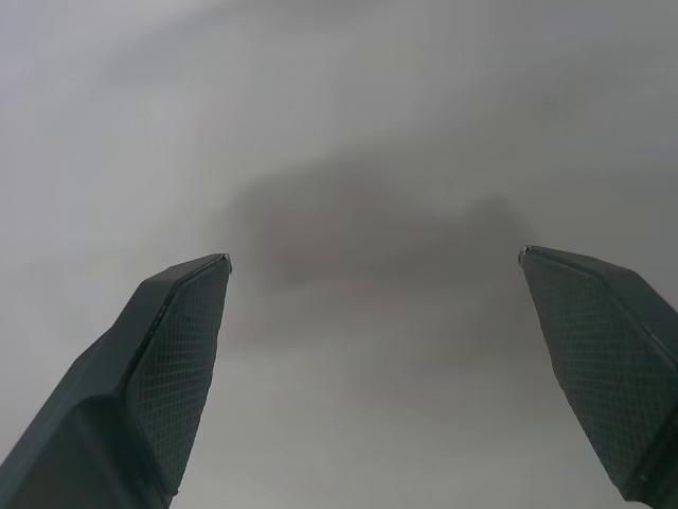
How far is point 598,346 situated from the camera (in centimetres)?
7.2

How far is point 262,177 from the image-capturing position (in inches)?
4.61

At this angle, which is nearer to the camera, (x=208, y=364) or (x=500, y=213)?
(x=208, y=364)

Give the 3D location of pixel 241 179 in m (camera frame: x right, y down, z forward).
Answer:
(-0.028, -0.020, 0.117)

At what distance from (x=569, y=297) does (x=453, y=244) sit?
0.119ft

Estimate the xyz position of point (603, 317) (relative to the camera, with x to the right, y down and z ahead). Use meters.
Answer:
(0.045, 0.011, 0.070)

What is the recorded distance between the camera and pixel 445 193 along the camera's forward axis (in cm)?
11.5

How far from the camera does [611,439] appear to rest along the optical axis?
2.71 inches

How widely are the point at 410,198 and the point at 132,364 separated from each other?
8.0cm

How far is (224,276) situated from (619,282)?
0.08 m

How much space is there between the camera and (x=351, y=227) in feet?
0.37

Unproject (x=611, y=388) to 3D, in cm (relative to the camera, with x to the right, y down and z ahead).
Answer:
(4.5, 2.3, 6.9)

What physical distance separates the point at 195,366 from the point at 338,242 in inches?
2.05

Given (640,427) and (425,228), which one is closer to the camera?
(640,427)

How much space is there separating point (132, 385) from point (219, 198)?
67 millimetres

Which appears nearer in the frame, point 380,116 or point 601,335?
point 601,335

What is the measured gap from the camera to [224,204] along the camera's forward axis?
116mm

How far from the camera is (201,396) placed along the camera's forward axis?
7.6 cm

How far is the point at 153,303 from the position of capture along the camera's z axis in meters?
0.07

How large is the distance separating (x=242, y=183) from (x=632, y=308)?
0.09 metres

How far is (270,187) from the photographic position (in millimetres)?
117
